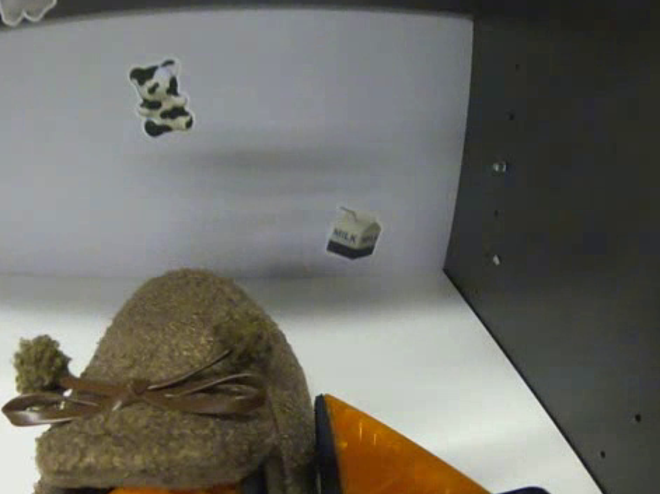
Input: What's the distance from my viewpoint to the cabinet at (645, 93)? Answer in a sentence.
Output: Relative to the camera, the cabinet at (645, 93) sits at a depth of 12.5 cm.
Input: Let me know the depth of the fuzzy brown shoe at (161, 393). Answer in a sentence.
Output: The range from the camera to the fuzzy brown shoe at (161, 393) is 11.0 cm.
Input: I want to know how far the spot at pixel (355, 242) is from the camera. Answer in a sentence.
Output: The spot at pixel (355, 242) sits 31.9 cm from the camera.
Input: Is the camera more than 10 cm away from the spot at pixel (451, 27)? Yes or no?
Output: yes
